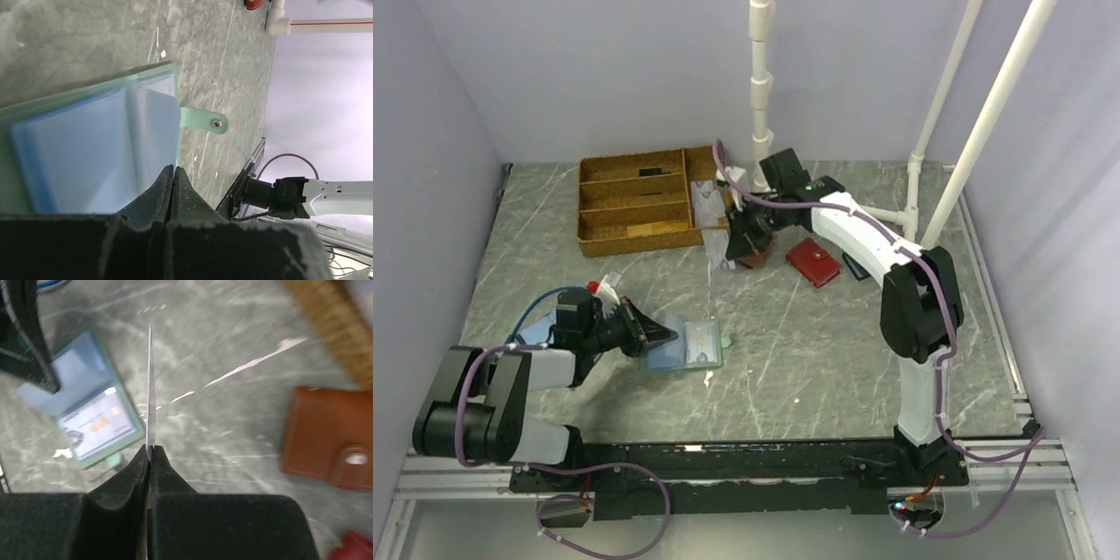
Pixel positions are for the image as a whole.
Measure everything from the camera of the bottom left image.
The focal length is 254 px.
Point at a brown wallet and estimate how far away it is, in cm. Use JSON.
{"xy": [344, 440], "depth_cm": 20.6}
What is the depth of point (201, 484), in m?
0.27
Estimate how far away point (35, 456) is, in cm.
36.0
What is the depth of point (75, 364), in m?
0.27
